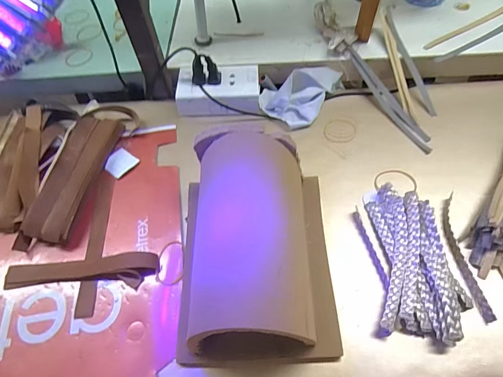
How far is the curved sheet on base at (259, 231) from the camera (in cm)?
33.9
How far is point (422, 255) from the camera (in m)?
0.357
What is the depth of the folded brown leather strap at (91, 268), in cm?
38.9
